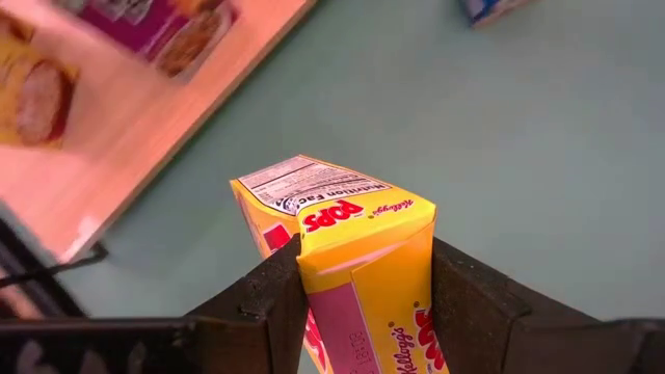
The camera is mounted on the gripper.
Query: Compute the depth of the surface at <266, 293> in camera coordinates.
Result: 67 mm
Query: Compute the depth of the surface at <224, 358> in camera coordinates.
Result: 45 mm
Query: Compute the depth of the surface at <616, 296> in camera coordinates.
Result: 271 mm
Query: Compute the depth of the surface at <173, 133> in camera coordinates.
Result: 267 mm
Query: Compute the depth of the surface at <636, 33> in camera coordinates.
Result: 272 mm
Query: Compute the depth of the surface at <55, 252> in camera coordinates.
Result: 278 mm
